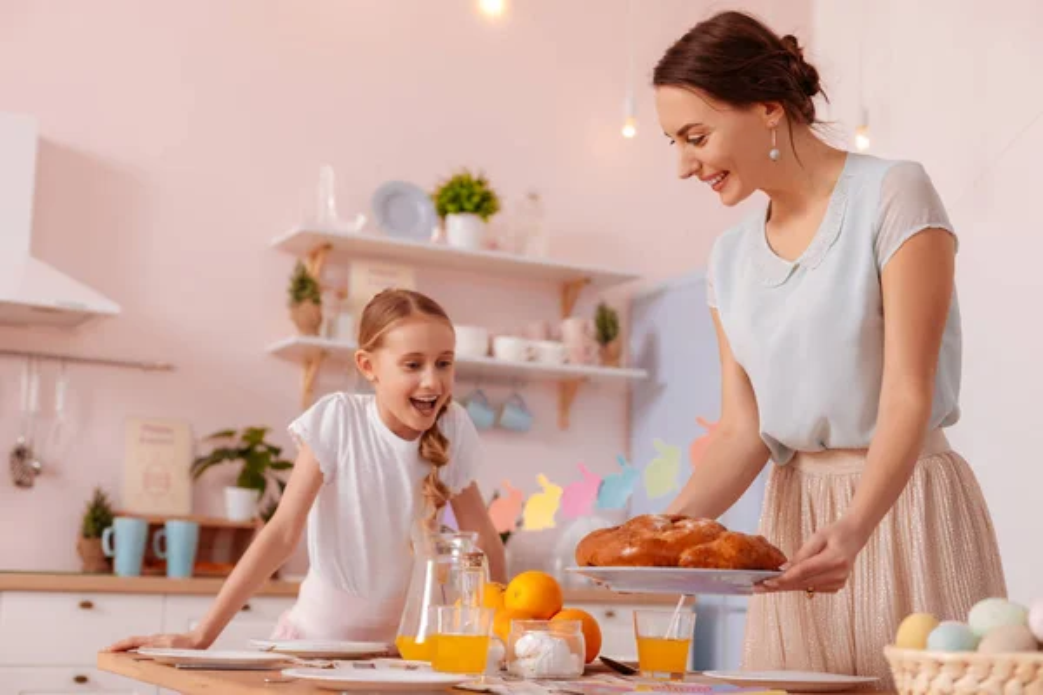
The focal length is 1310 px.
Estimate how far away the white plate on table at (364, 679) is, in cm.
112.8
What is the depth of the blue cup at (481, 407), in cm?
383.7
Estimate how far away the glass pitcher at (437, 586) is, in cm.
138.0
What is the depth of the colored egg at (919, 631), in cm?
100.8
